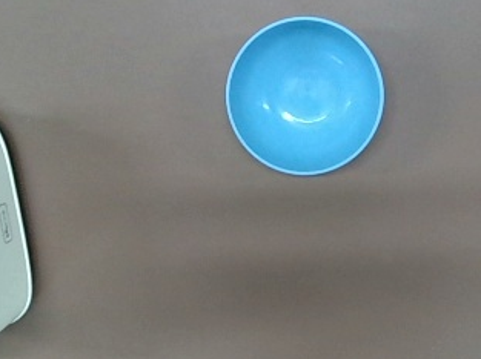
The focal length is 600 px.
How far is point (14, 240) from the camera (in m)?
0.578
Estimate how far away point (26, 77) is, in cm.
57.5
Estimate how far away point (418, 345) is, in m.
0.598
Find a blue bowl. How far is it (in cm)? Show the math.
Position in the image: (306, 82)
Opposite edges: (226, 95), (383, 95)
Apparent size = 383 − 226 = 157 px
True size ≈ 13.5 cm
Depth = focal length × true size / apparent size = 600 × 13.5 / 157 = 51.6 cm
